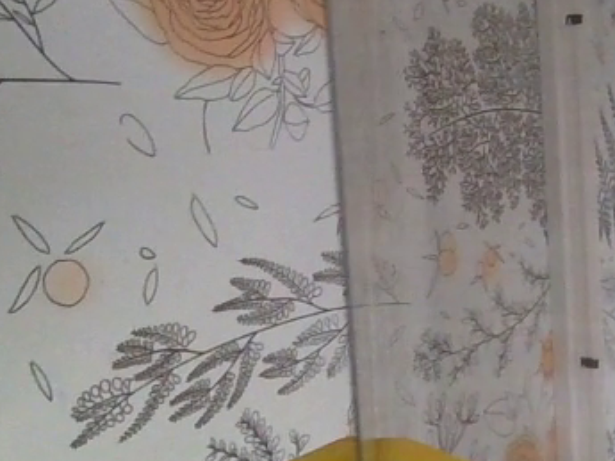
Of the surface at [512, 253] and the surface at [589, 251], the one in front from the camera's view is the surface at [512, 253].
The depth of the surface at [24, 303] is 13.1 cm.
From the viewpoint of this photo, the surface at [375, 221] is 20.8 cm away.
